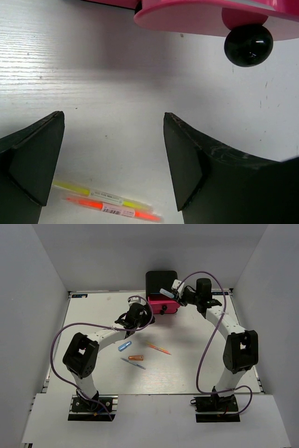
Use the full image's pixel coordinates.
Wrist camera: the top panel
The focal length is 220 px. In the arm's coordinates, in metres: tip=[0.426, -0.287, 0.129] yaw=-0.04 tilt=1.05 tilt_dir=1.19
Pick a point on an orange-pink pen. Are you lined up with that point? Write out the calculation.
Orange-pink pen: pixel (113, 208)
Where the gripper would land if lowered straight down: (66, 113)
Gap right in the image ≈ 0.062 m
Gap up in the image ≈ -0.118 m
Image right, in the arm's axes = (cos(yaw), sin(yaw)) = (cos(-0.04), sin(-0.04)) = (0.999, -0.040)
Image up, in the arm's axes = (-sin(yaw), cos(yaw)) = (0.040, 0.999)
Move = gap right × image right + gap up × image up = 0.062 × (0.999, -0.040) + (-0.118) × (0.040, 0.999) = (0.057, -0.120) m
Target = tip + move = (0.426, -0.287) + (0.057, -0.120) = (0.483, -0.407) m
Length of the move = √(0.057² + (-0.120)²) = 0.133 m
Lined up (within 0.02 m)? 0.133 ≥ 0.02, so no
